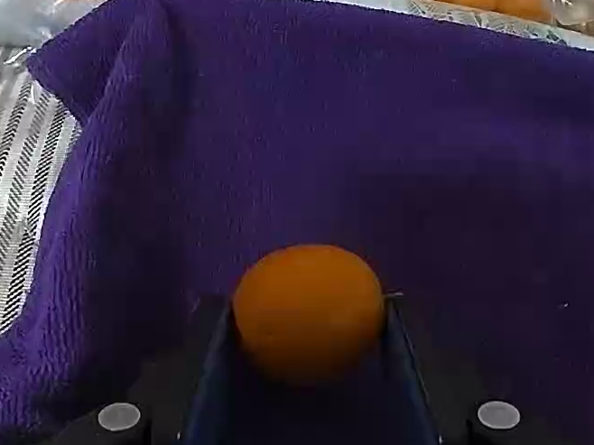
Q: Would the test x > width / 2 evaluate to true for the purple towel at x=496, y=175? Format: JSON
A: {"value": "yes"}
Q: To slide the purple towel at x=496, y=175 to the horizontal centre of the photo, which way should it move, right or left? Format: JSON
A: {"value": "left"}
